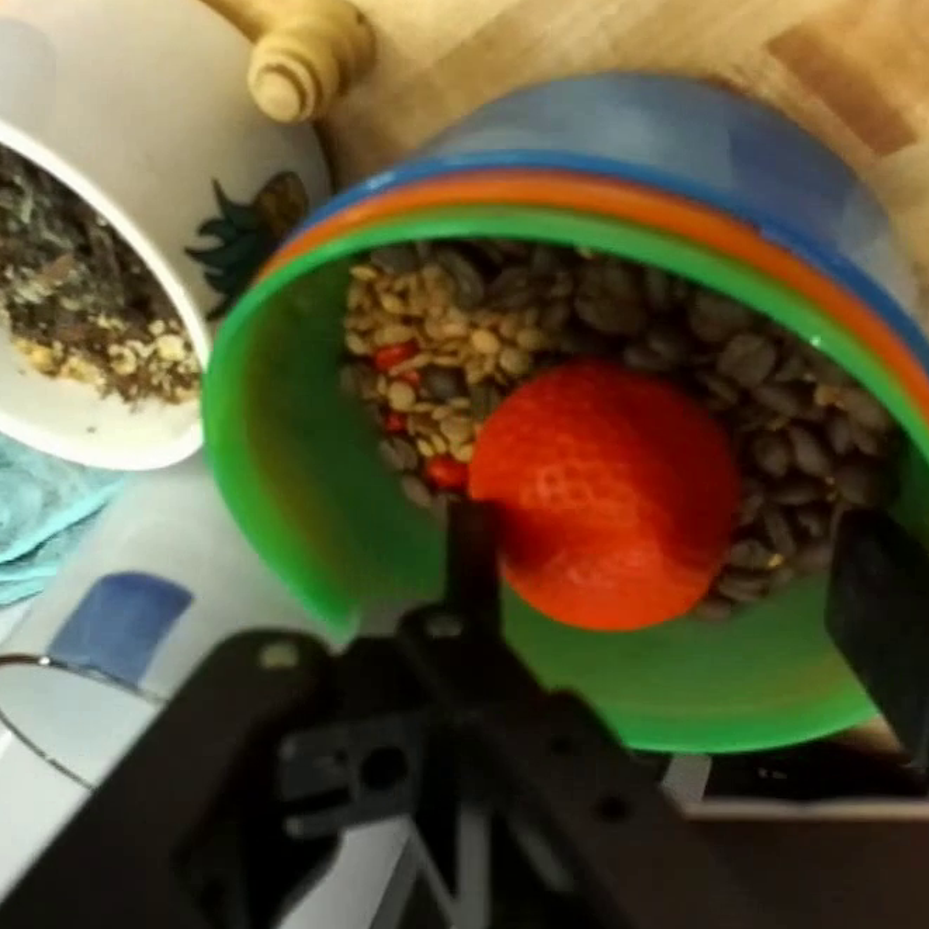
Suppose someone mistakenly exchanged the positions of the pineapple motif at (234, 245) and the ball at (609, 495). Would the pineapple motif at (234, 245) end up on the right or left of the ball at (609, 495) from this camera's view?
Right
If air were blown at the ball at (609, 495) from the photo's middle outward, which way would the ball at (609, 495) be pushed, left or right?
Right
